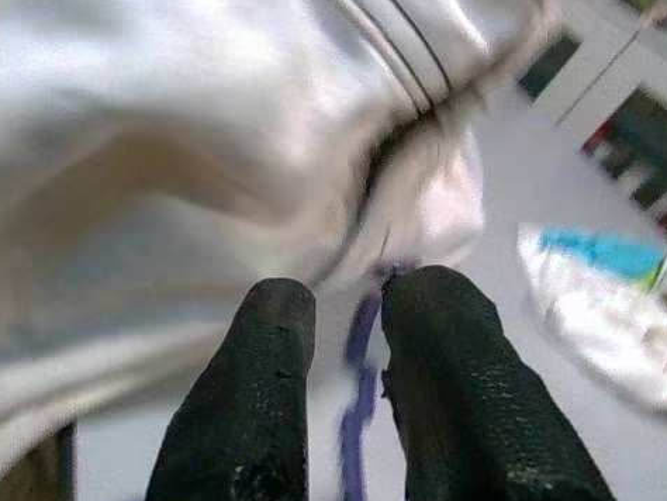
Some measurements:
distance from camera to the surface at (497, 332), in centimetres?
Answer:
7.7 centimetres
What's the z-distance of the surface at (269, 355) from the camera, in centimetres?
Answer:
7.3 centimetres
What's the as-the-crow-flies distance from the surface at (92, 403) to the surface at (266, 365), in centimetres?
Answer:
11.2 centimetres
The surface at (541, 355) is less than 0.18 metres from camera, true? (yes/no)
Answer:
No
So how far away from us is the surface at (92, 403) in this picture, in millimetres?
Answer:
160 millimetres
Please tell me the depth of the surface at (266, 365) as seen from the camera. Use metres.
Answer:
0.071 metres
